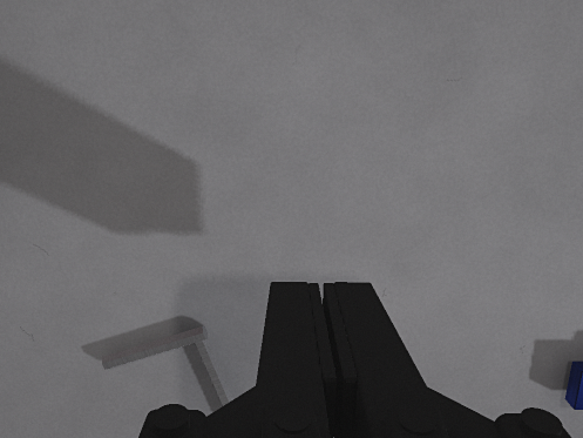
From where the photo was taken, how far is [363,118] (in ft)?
0.380

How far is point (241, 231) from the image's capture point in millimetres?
124

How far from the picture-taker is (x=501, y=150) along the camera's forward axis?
120 mm

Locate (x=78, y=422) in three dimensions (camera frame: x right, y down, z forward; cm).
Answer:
(-6.1, 5.8, 14.0)

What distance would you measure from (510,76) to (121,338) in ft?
0.379

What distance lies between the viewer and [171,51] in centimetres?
10.9

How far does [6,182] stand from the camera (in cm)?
11.7

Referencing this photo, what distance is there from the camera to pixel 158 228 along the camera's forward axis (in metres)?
0.122

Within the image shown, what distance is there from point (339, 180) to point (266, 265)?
28 millimetres

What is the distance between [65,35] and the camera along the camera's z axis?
0.107 metres

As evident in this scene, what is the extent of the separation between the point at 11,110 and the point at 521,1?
0.117 meters

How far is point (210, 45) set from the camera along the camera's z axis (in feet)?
0.359

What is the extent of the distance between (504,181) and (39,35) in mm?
113

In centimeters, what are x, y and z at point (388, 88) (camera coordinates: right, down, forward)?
(2.2, -3.0, 11.4)

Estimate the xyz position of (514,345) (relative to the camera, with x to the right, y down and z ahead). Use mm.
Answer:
(59, 33, 137)

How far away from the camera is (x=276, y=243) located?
0.410ft
